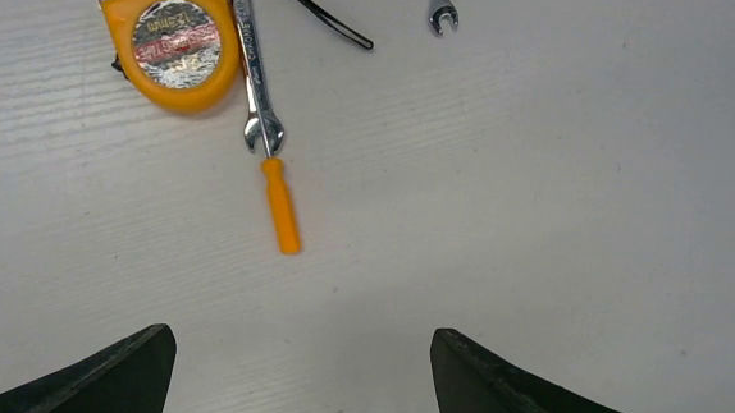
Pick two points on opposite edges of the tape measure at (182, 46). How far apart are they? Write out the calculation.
Physical span ≈ 5.4 cm
Edges: (121, 64), (234, 32)
Apparent span = √((234 − 121)² + (64 − 32)²) = 117 px
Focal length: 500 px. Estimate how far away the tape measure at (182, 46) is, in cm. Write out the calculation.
Distance = focal length × physical span ÷ apparent span = 500 × 5.4 ÷ 117 = 23.1 cm
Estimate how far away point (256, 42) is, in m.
0.250
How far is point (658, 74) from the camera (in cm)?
28.6
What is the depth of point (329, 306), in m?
0.281
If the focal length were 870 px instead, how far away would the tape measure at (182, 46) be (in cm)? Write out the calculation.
Distance = focal length × physical span ÷ apparent span = 870 × 5.4 ÷ 117 = 40.2 cm
